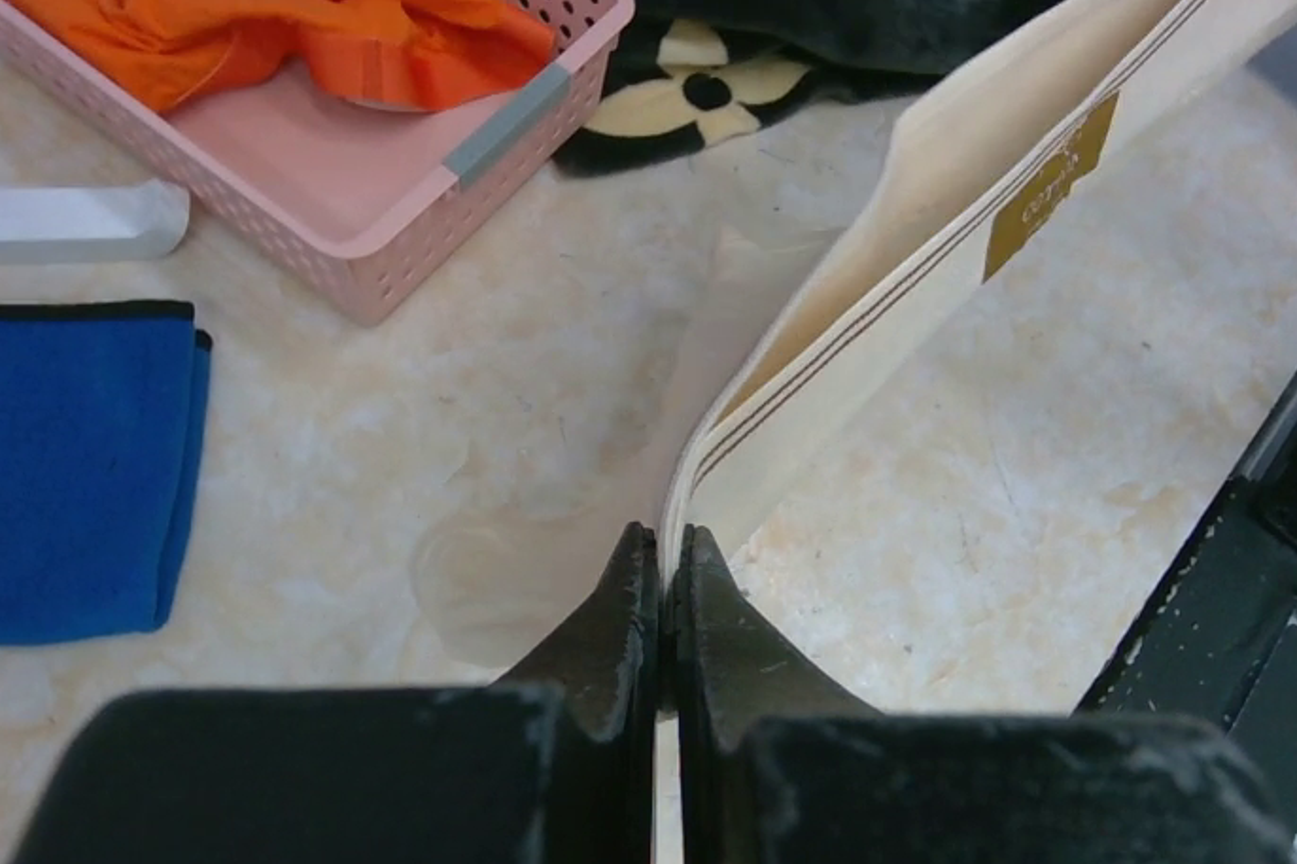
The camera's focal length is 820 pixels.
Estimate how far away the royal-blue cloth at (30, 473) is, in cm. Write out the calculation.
Actual size ≈ 14.8 cm
Edge pixels: (27, 643), (34, 306)
Size in the image = sqrt((34 - 27)^2 + (643 - 306)^2) = 337 px
Depth = focal length * actual size / size in the image = 820 * 14.8 / 337 = 36.0 cm
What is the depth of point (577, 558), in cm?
39.3
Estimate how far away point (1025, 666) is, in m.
0.42
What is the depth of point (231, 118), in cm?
42.8
